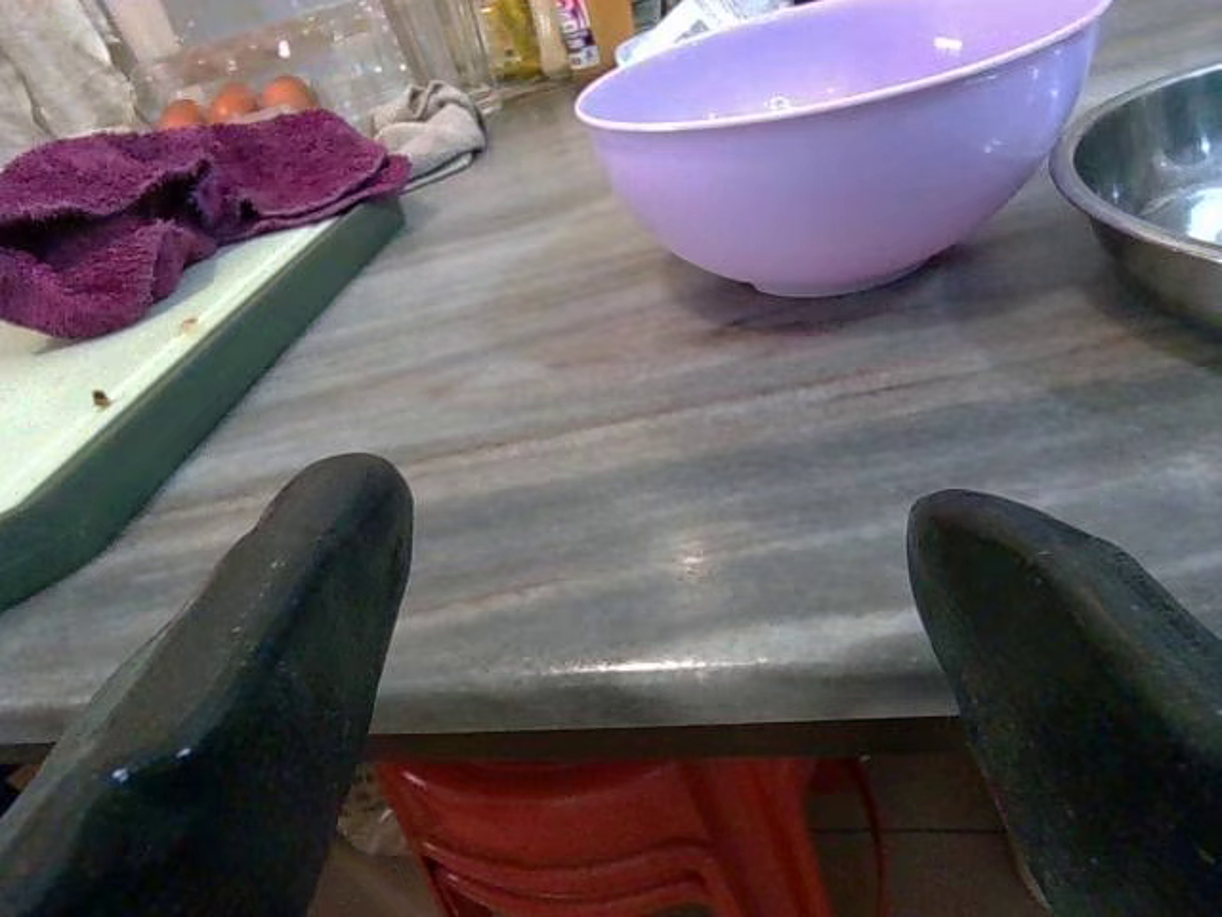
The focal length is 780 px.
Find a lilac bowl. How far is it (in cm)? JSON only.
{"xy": [839, 146], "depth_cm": 17.2}
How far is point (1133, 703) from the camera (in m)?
0.061
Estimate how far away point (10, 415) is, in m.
0.265
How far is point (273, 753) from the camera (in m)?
0.063
